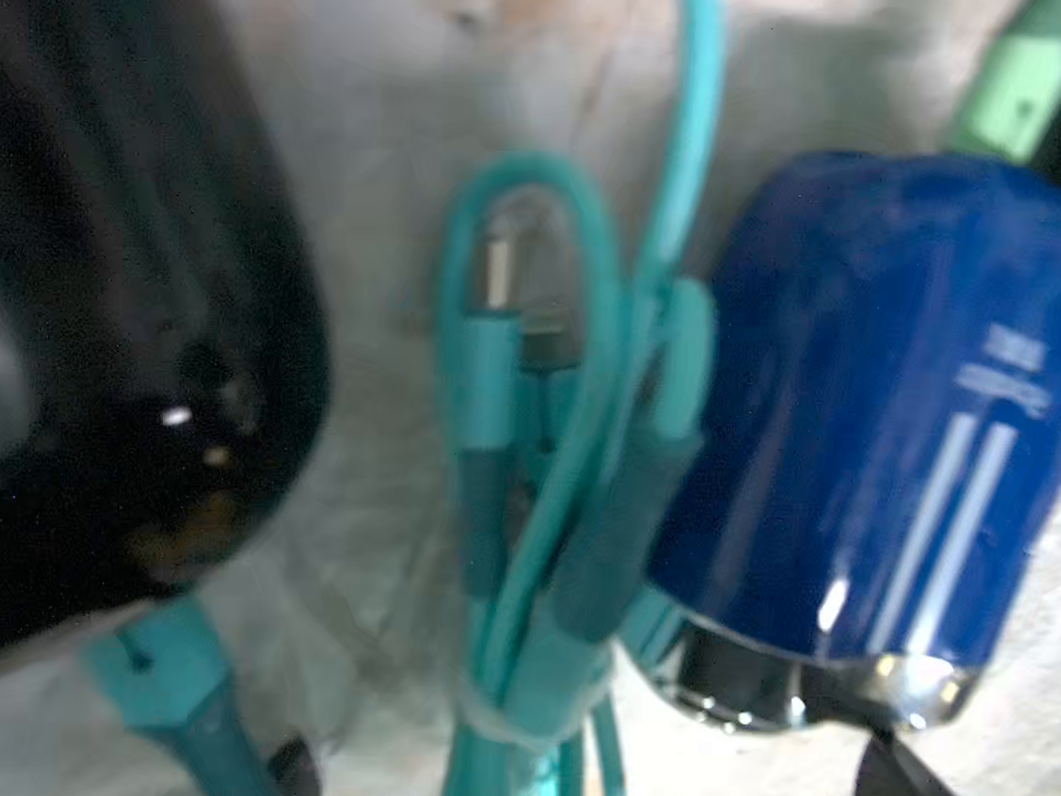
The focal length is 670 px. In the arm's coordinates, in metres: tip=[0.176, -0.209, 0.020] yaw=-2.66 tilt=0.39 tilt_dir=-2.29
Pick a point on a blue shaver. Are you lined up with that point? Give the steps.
Blue shaver: at (876, 429)
Going straight down, the gripper lands at: (588, 754)
Offset right in the image ≈ 0.028 m
Offset up in the image ≈ 0.049 m
Image right, in the arm's axes = (cos(yaw), sin(yaw)) = (cos(-2.66), sin(-2.66)) = (-0.886, -0.463)
Image up, in the arm's axes = (-sin(yaw), cos(yaw)) = (0.463, -0.886)
Move = offset right × image right + offset up × image up = 0.028 × (-0.886, -0.463) + 0.049 × (0.463, -0.886) = (-0.002, -0.056) m
New position = tip + move = (0.176, -0.209) + (-0.002, -0.056) = (0.174, -0.265) m
Length of the move = √((-0.002)² + (-0.056)²) = 0.056 m
Lined up (within 0.02 m)? 0.056 ≥ 0.02, so no
